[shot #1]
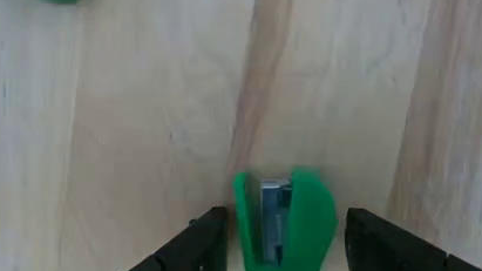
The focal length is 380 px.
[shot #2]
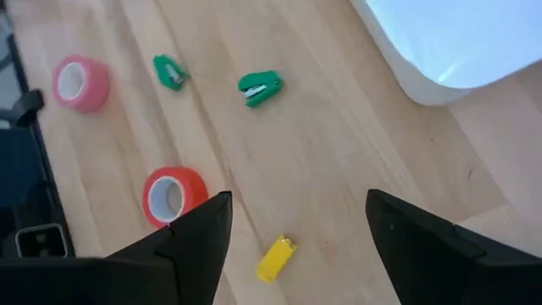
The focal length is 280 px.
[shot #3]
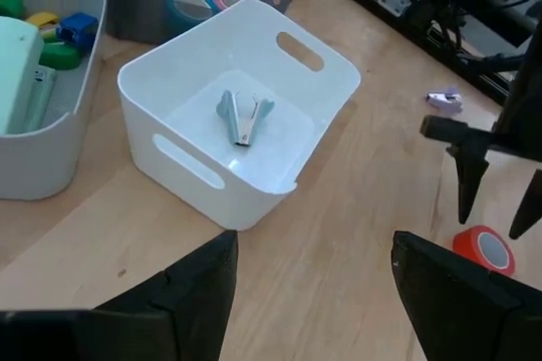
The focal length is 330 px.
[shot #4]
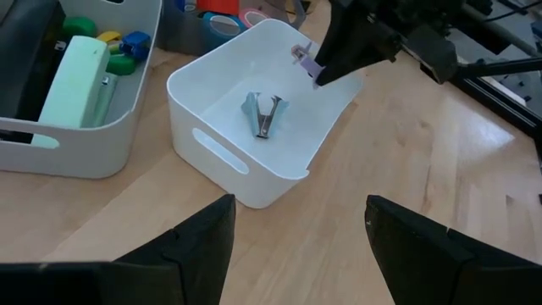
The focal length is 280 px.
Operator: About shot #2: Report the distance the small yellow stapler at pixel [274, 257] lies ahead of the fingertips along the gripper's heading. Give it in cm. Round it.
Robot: Approximately 9 cm.
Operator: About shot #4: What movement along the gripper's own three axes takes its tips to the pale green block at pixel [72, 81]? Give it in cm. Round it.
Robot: 18 cm left, 4 cm up and 13 cm forward in the hand's frame.
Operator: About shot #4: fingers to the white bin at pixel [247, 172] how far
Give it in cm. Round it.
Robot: Close to 12 cm.
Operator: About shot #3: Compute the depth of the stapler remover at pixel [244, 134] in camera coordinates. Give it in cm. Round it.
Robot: Roughly 30 cm from the viewpoint.
